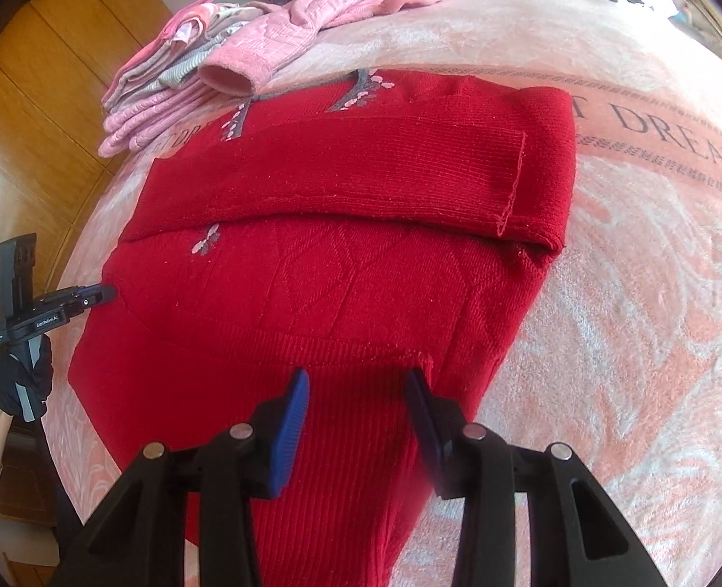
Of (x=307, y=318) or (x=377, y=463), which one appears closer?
(x=377, y=463)

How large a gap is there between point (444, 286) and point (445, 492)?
0.096m

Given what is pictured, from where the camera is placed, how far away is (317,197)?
0.171 m

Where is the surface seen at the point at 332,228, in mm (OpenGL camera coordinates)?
(-17, 38, -175)

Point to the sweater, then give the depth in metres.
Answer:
[357,275], 0.157 metres

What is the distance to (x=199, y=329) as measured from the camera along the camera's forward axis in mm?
180

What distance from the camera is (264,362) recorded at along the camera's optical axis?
0.154 m

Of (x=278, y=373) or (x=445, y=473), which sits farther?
(x=278, y=373)

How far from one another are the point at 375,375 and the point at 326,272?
0.063 metres

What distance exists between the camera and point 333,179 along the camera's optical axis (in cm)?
17.7

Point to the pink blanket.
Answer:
[650,300]

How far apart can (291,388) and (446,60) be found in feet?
1.098

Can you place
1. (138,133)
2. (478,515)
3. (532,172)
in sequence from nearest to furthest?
(478,515) → (532,172) → (138,133)

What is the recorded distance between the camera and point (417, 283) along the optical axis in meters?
0.145

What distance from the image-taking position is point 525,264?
127mm

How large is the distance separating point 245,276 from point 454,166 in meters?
0.145

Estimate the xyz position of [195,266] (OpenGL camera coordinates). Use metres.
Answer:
(-0.129, 0.022, -0.208)

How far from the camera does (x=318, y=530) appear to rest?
0.338ft

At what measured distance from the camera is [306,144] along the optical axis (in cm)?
20.2
